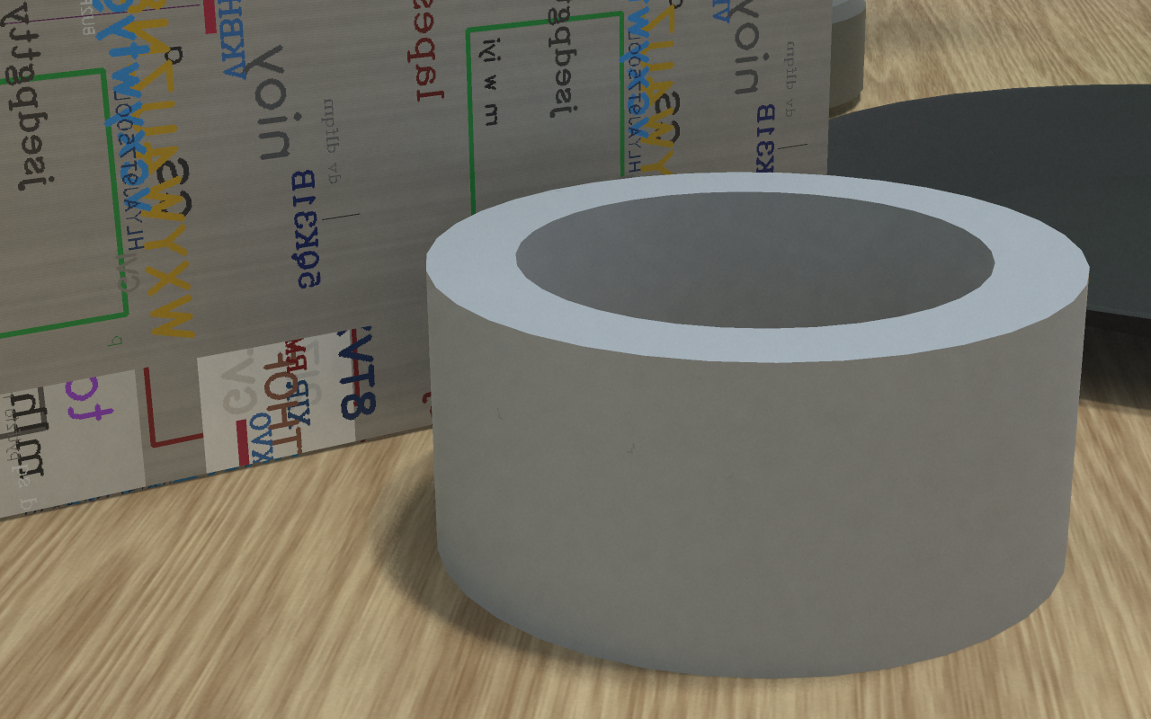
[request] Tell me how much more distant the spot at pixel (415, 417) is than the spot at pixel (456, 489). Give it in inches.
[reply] About 2.6 inches
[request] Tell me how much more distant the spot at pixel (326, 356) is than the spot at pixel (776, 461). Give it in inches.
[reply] About 3.5 inches
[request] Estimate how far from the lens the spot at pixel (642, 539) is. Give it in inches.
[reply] About 10.7 inches
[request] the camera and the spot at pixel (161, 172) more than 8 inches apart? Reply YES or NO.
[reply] YES
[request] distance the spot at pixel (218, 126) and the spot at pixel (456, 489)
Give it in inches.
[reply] About 3.1 inches
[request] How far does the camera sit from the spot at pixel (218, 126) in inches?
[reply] About 12.9 inches
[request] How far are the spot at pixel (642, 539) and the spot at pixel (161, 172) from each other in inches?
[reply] About 4.4 inches
